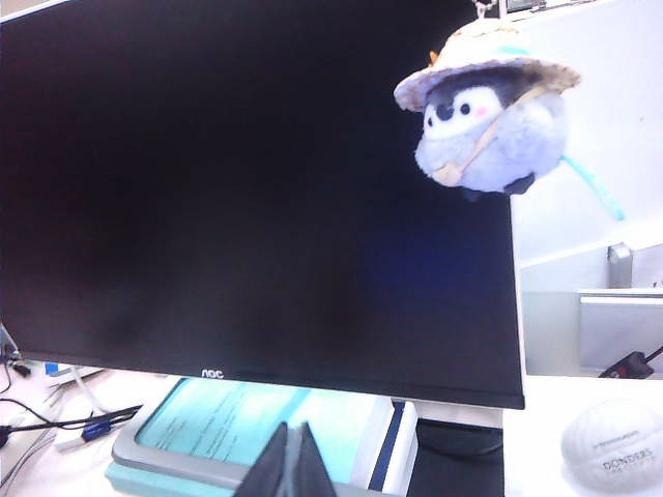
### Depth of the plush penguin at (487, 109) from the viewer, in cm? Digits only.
18.0

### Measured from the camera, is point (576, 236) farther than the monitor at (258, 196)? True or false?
True.

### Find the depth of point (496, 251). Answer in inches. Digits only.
10.8

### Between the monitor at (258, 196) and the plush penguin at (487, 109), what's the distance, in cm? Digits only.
17.1

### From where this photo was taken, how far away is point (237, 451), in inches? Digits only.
18.0

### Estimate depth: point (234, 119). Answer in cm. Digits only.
28.7

